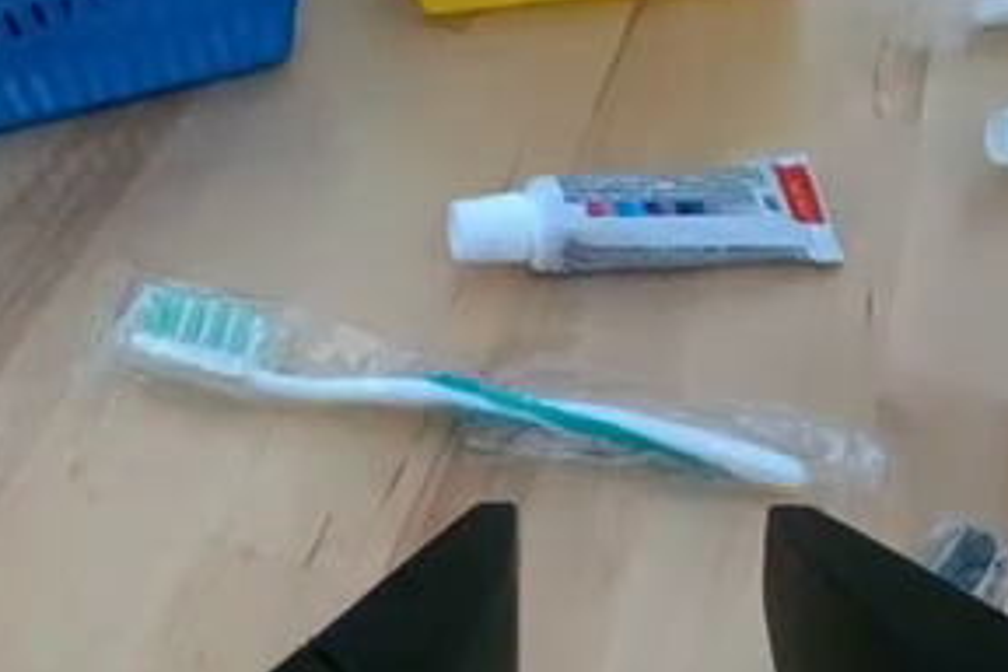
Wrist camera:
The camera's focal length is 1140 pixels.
true length of the white toothpaste tube at (740, 215) - 100 mm
required jaw opening for the white toothpaste tube at (740, 215) - 23 mm
camera-to-toothbrush at (197, 334) distance - 262 mm
